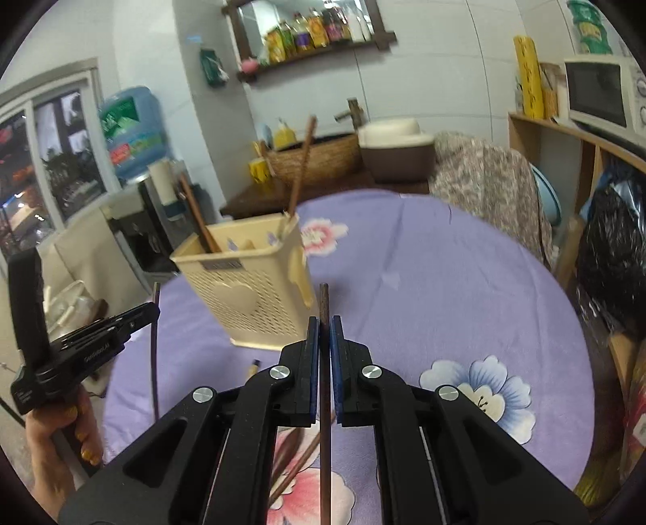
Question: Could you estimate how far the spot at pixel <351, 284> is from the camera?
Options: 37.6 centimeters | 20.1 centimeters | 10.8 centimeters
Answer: 37.6 centimeters

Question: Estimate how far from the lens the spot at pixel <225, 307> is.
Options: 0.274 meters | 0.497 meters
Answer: 0.274 meters

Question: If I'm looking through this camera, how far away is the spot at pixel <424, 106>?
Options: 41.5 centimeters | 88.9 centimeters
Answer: 88.9 centimeters

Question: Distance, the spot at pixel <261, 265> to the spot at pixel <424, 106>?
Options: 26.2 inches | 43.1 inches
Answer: 43.1 inches

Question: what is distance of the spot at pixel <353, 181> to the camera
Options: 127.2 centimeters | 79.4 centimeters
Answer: 79.4 centimeters

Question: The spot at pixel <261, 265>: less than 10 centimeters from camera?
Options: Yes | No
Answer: No

